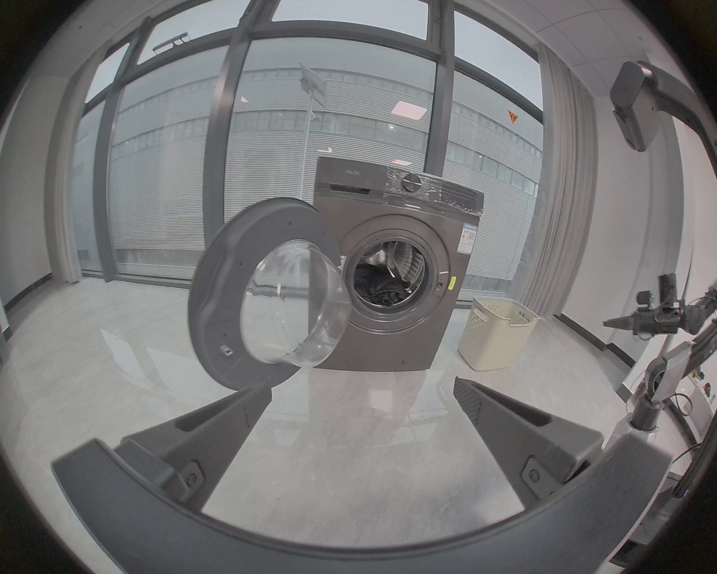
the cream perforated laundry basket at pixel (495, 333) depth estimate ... 79 centimetres
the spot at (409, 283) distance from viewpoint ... 84 centimetres
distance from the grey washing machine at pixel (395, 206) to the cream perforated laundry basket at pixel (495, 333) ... 75 centimetres
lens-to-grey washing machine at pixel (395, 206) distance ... 57 centimetres
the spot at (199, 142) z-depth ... 92 centimetres
